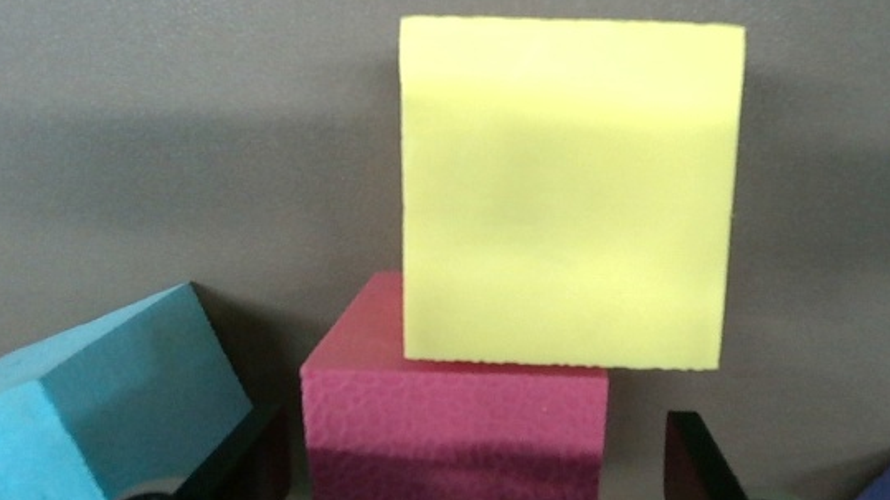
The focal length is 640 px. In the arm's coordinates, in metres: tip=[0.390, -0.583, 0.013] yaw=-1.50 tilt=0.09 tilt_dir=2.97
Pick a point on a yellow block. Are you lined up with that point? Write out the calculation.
Yellow block: pixel (570, 144)
Spot straight below the gripper: (478, 441)
Gap right in the image ≈ 0.022 m
Gap up in the image ≈ 0.080 m
Image right, in the arm's axes = (cos(yaw), sin(yaw)) = (cos(-1.50), sin(-1.50)) = (0.071, -0.997)
Image up, in the arm's axes = (-sin(yaw), cos(yaw)) = (0.997, 0.071)
Move = gap right × image right + gap up × image up = 0.022 × (0.071, -0.997) + 0.080 × (0.997, 0.071) = (0.081, -0.016) m
Target = tip + move = (0.390, -0.583) + (0.081, -0.016) = (0.471, -0.599) m
Distance to move = √(0.081² + (-0.016)²) = 0.083 m
Lined up (within 0.02 m)? 0.083 ≥ 0.02, so no
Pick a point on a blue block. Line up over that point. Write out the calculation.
Blue block: pixel (111, 406)
Spot straight below the gripper: (478, 441)
Gap right in the image ≈ -0.079 m
Gap up in the image ≈ 0.024 m
Image right, in the arm's axes = (cos(yaw), sin(yaw)) = (cos(-1.50), sin(-1.50)) = (0.071, -0.997)
Image up, in the arm's axes = (-sin(yaw), cos(yaw)) = (0.997, 0.071)
Move = gap right × image right + gap up × image up = -0.079 × (0.071, -0.997) + 0.024 × (0.997, 0.071) = (0.018, 0.080) m
Target = tip + move = (0.390, -0.583) + (0.018, 0.080) = (0.408, -0.503) m
Distance to move = √(0.018² + 0.080²) = 0.082 m
Already lined up (within 0.02 m)? 0.082 ≥ 0.02, so no
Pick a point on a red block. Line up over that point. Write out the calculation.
Red block: pixel (456, 472)
Spot straight below the gripper: (478, 441)
Gap right in the image ≈ -0.001 m
Gap up in the image ≈ 0.016 m, after correcting for the viewing angle (in raw pixels, the point is below the landing spot)
Image right, in the arm's axes = (cos(yaw), sin(yaw)) = (cos(-1.50), sin(-1.50)) = (0.071, -0.997)
Image up, in the arm's axes = (-sin(yaw), cos(yaw)) = (0.997, 0.071)
Move = gap right × image right + gap up × image up = -0.001 × (0.071, -0.997) + 0.016 × (0.997, 0.071) = (0.016, 0.002) m
Target = tip + move = (0.390, -0.583) + (0.016, 0.002) = (0.406, -0.581) m
Distance to move = √(0.016² + 0.002²) = 0.016 m
Already lined up (within 0.02 m)? 0.016 < 0.02, so yes
